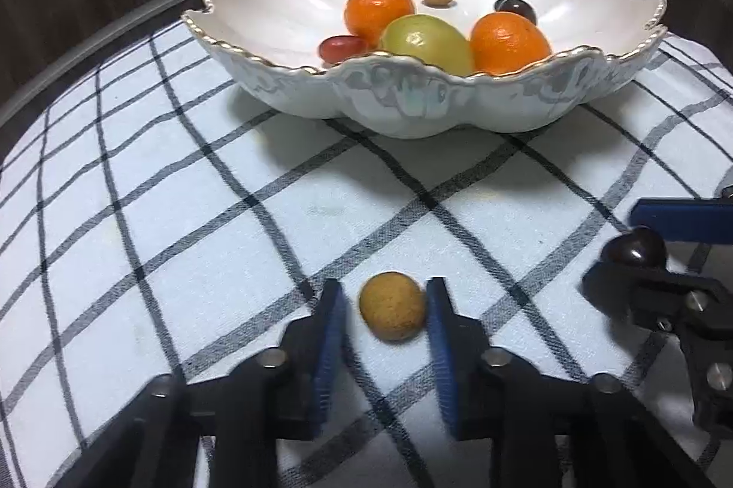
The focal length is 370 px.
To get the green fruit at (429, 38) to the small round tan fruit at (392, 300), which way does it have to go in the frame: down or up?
down
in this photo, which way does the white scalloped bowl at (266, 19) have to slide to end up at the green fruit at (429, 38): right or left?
right
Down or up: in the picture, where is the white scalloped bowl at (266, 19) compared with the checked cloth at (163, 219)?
up
